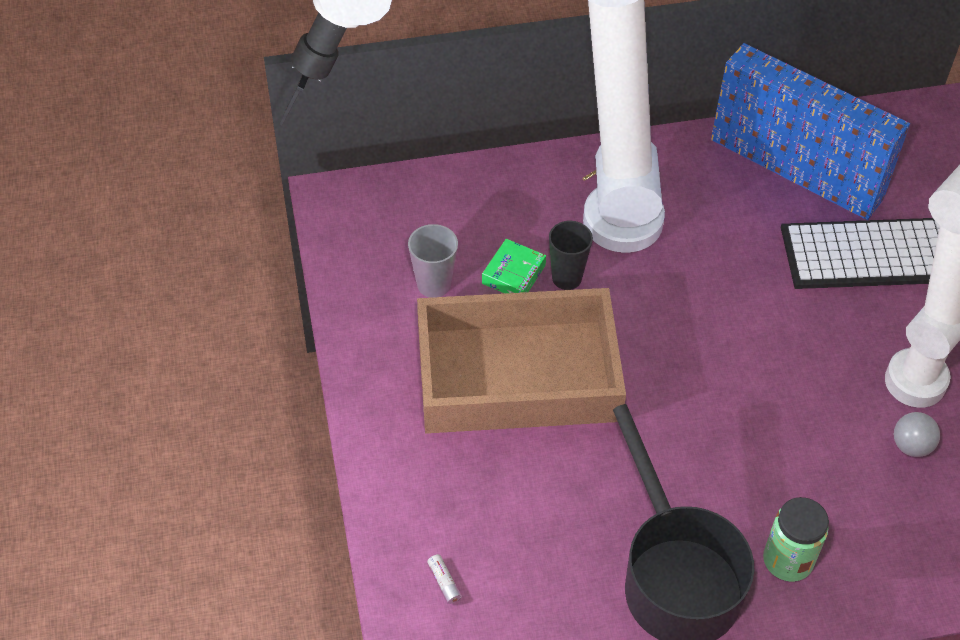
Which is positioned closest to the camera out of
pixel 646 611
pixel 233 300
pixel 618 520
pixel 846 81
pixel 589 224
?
pixel 646 611

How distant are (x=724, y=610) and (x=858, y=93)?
3.957 ft

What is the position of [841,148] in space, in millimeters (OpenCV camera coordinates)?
(591, -280, 2429)

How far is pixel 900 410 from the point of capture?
228.1cm

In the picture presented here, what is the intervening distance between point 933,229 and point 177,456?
60.57 inches

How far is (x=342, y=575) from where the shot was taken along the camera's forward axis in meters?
2.871

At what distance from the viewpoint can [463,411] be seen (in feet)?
7.238

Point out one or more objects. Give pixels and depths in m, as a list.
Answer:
- pot (683,561): 2.122 m
- ball (917,434): 2.184 m

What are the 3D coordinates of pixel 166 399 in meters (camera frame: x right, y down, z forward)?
(-0.655, 0.166, 3.105)

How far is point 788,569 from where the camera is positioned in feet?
6.812

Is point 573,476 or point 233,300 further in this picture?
point 233,300

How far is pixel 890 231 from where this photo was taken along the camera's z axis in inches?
97.20

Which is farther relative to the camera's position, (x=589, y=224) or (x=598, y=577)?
(x=589, y=224)

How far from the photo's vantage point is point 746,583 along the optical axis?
80.62 inches

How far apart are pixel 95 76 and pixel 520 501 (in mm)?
1987

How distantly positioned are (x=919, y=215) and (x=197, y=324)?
154.0cm

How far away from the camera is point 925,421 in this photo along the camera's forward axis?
2.191 metres

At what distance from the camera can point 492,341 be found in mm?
2346
